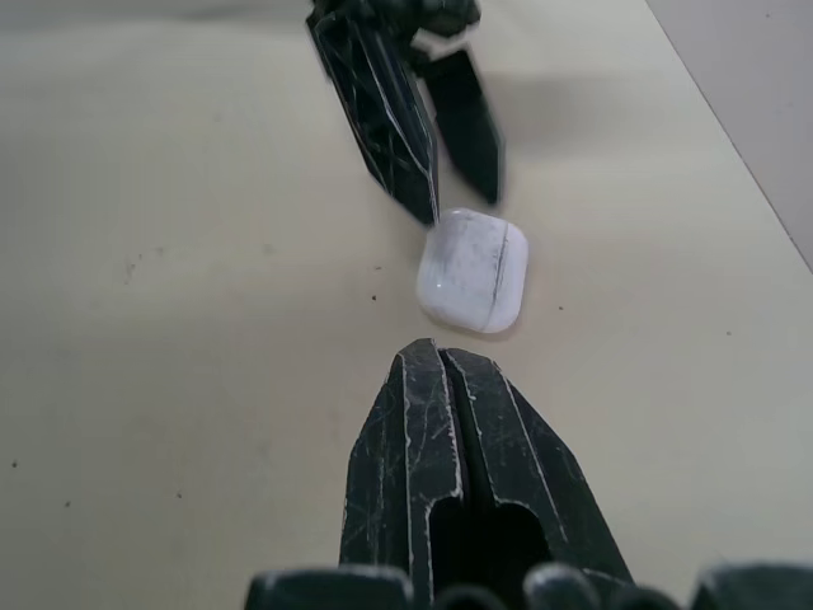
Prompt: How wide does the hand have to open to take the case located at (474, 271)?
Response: 4.5 centimetres

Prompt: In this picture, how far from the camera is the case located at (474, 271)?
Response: 21.1 centimetres

